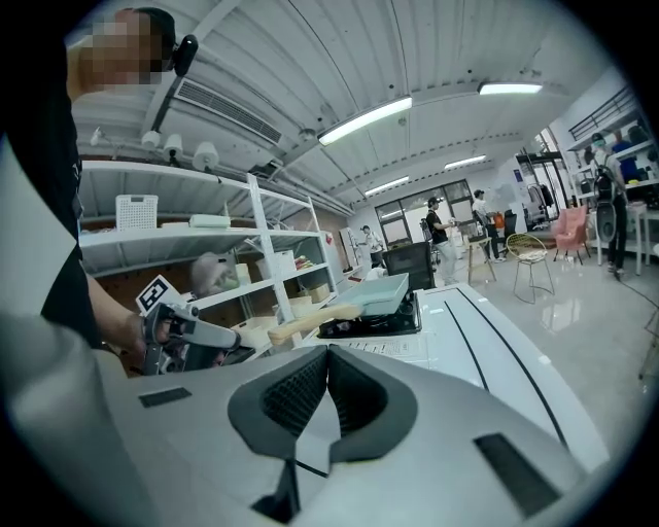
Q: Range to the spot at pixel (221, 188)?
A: The depth is 103.1cm.
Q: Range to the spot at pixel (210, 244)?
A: The depth is 100.7cm.
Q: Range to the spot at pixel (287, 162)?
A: The depth is 210.3cm.
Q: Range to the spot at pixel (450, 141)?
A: The depth is 242.3cm.
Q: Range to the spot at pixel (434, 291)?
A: The depth is 56.2cm.
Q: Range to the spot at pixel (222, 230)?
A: The depth is 91.8cm.
